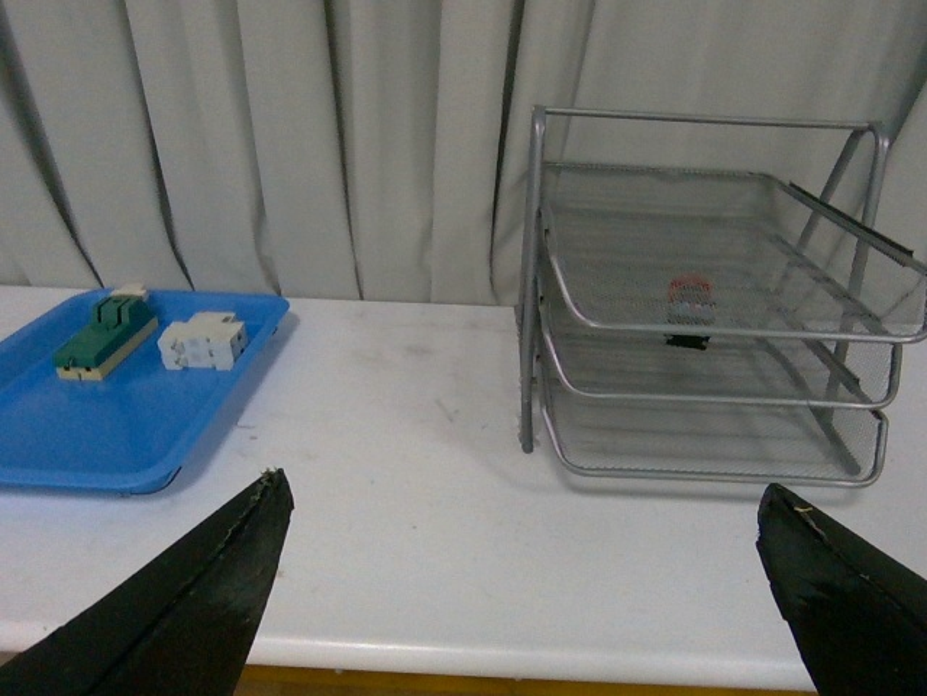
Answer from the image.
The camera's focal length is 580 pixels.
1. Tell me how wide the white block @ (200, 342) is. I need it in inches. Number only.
3.3
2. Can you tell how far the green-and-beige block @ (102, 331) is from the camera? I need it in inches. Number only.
23.8
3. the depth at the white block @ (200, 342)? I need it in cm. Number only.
58.3
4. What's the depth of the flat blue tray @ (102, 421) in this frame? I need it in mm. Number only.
523
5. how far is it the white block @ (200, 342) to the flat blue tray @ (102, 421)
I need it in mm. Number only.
114
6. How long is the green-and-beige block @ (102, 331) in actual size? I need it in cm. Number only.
12.3
